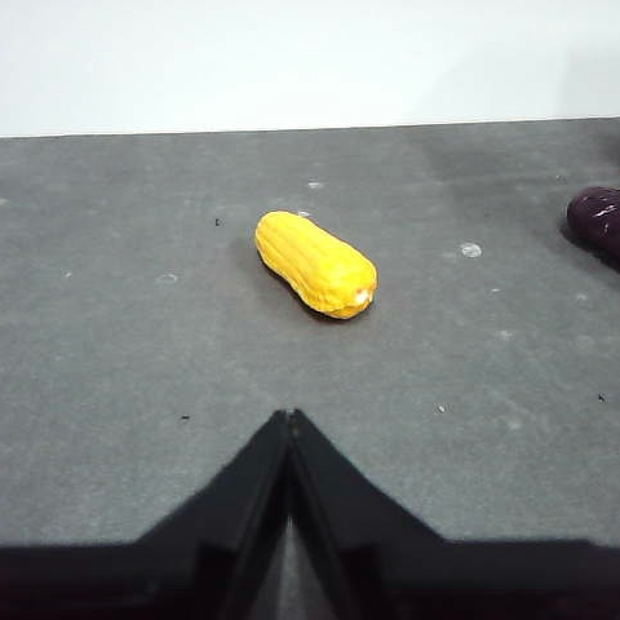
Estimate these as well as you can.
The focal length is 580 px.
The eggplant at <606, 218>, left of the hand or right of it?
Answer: right
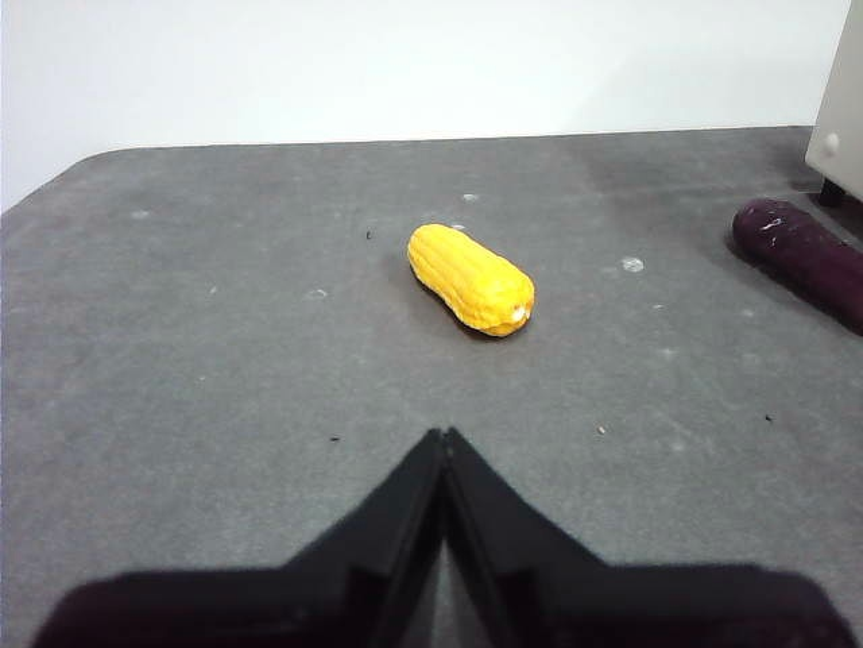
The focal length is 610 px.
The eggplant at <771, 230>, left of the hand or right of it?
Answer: right
